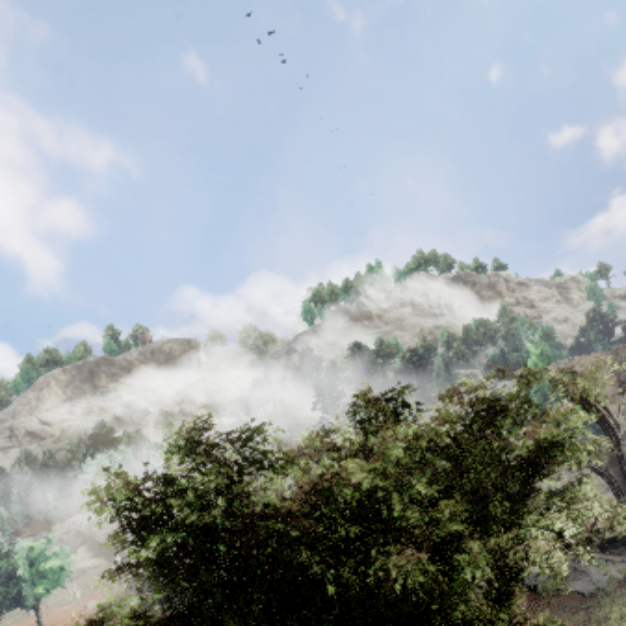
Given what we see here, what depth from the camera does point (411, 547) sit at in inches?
299

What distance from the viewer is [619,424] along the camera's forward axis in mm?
27896

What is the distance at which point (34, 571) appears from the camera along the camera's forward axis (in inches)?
2298

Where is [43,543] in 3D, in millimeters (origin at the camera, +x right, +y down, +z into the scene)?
(-26666, 23497, 59624)

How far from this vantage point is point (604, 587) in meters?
21.3

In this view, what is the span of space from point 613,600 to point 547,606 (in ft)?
11.1

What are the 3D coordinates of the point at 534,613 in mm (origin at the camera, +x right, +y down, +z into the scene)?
(8824, 12053, 21263)

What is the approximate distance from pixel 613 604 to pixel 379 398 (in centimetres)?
1311

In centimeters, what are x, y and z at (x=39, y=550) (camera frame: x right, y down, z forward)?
(-2693, 2413, 5929)

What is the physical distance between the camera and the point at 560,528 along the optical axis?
1574cm

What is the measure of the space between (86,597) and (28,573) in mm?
14775

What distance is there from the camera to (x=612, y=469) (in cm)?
2746

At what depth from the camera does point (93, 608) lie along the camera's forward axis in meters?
61.4

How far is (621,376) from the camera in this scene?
28912mm

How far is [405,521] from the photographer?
318 inches
